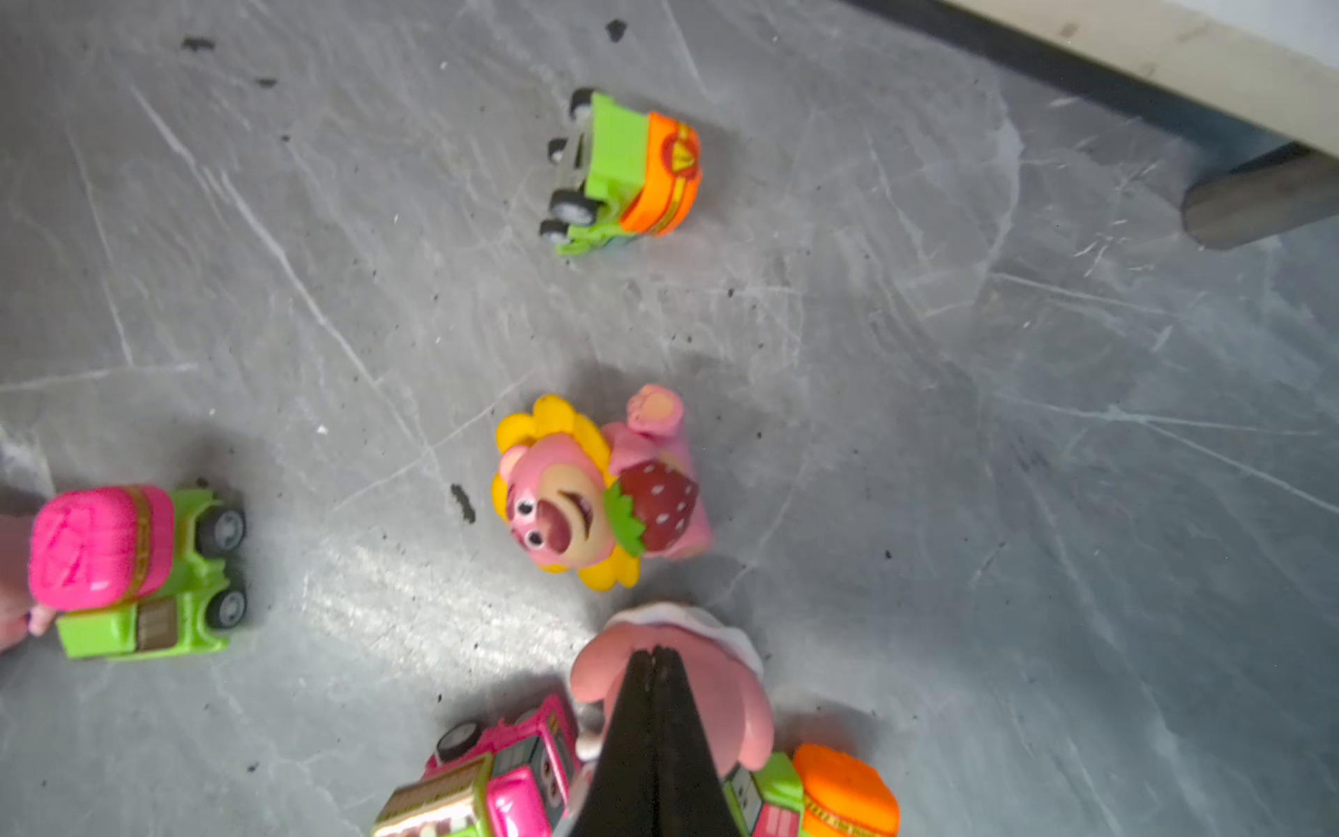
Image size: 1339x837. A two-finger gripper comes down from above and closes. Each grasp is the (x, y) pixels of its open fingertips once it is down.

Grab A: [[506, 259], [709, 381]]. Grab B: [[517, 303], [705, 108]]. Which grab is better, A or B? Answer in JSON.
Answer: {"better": "B", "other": "slips"}

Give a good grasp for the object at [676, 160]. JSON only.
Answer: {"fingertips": [[526, 164], [728, 244]]}

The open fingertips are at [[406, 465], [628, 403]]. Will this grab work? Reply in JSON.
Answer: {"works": false, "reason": "finger_hits_object"}

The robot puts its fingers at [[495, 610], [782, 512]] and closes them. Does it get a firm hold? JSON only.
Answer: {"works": false, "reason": "slips"}

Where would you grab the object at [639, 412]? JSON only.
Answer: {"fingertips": [[466, 524], [734, 439]]}

